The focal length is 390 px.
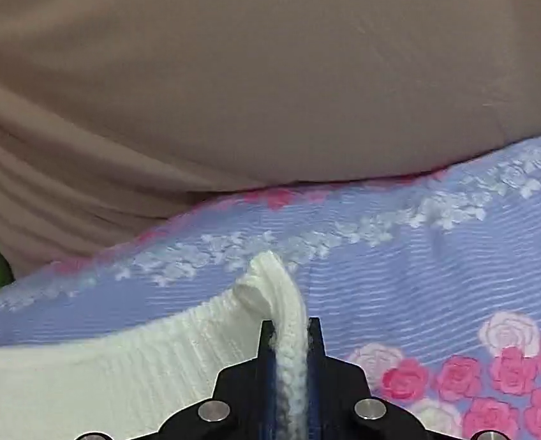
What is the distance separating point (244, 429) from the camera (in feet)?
0.252

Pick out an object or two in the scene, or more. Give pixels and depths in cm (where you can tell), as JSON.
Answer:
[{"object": "sweater", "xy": [110, 382]}, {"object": "beige draped cloth", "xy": [257, 30], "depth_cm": 35.0}]

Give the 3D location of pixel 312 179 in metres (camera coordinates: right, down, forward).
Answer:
(0.046, -0.045, 0.437)

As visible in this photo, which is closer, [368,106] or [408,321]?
[408,321]

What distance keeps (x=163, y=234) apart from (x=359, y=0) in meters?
0.347

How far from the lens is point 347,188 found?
0.422m

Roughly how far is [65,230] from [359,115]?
0.495 metres

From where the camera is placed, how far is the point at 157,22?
0.345 meters

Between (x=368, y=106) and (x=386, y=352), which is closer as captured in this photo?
(x=386, y=352)

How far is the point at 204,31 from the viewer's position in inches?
13.93

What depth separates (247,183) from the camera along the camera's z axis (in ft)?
1.521

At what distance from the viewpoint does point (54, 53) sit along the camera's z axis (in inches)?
14.00

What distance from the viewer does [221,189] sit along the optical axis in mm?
479

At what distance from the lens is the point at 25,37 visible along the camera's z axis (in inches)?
13.49

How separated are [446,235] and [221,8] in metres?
0.291

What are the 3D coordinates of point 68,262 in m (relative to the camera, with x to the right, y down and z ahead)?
(-0.338, 0.069, 0.595)

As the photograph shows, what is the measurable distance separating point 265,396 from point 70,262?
60.3 cm

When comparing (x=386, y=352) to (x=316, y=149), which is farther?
(x=316, y=149)
